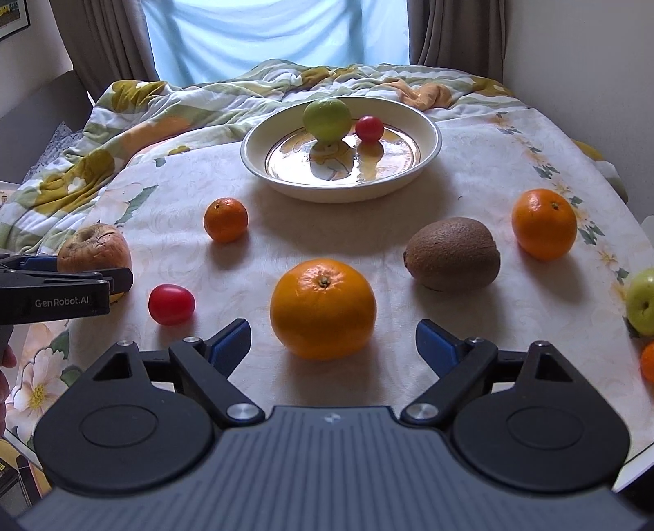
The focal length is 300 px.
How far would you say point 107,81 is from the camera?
3.381ft

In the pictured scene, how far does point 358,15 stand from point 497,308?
4.883 ft

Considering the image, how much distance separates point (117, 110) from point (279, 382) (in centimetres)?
116.1

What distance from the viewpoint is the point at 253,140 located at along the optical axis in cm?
29.6

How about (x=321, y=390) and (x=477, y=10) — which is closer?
(x=321, y=390)

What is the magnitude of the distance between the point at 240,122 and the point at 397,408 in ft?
2.600

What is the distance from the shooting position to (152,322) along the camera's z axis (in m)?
0.193

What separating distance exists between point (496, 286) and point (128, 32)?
163.4cm

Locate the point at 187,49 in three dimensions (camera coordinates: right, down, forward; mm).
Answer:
(-726, -1026, 1169)

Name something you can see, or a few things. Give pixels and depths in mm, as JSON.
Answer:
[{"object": "large orange", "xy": [323, 309], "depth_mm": 145}, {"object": "cream bowl", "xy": [429, 123], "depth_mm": 280}, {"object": "small mandarin", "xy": [226, 219], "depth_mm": 223}, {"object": "rumpled quilt", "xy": [143, 114], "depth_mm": 809}, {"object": "red cherry tomato", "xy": [369, 129], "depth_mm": 296}, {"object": "kiwi", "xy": [453, 253], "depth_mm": 171}]

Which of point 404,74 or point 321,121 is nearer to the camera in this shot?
point 321,121

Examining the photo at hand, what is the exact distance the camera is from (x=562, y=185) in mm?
253

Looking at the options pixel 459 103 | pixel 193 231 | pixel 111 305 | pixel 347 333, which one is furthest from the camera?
pixel 459 103

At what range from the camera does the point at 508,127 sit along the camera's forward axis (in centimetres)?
34.4

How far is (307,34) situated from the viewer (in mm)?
1185

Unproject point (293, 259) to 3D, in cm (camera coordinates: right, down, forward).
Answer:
(-2.7, 0.6, 22.1)

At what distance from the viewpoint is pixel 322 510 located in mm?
33

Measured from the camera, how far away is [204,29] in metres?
1.110
